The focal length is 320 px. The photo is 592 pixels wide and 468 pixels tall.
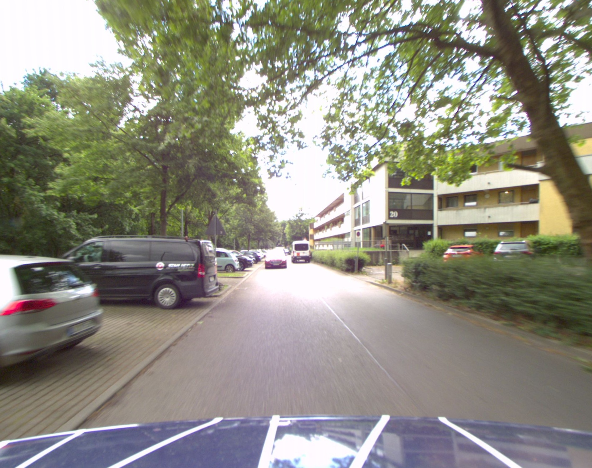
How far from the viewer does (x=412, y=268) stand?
32.5ft

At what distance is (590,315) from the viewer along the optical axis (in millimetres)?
4340

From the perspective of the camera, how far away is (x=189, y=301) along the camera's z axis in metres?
8.07

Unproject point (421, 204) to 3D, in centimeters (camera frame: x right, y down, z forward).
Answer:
(1198, -273, 3241)

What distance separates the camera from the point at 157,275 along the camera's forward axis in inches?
314

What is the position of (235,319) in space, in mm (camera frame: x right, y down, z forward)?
(-1528, 2117, 7835)

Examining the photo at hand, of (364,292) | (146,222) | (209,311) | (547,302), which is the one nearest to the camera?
(547,302)

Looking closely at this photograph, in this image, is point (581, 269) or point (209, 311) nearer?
point (581, 269)

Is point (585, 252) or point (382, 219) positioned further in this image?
point (382, 219)

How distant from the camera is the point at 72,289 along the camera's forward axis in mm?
4300

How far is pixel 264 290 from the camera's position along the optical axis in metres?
13.1

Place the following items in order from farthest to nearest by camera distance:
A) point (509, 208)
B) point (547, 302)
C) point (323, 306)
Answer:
point (509, 208) → point (323, 306) → point (547, 302)

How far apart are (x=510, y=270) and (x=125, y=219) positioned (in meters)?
22.6

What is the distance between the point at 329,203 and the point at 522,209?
113ft

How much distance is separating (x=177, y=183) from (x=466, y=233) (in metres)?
26.3

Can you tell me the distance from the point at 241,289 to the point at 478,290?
946 centimetres

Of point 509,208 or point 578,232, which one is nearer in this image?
point 578,232

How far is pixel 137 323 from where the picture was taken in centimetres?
711

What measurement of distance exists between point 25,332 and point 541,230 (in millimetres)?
28816

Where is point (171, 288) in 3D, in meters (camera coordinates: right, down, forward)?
(-3.34, 1.46, 8.34)

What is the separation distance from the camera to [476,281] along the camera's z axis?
6.67 m

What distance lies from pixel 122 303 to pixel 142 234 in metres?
35.6

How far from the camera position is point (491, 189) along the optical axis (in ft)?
94.2
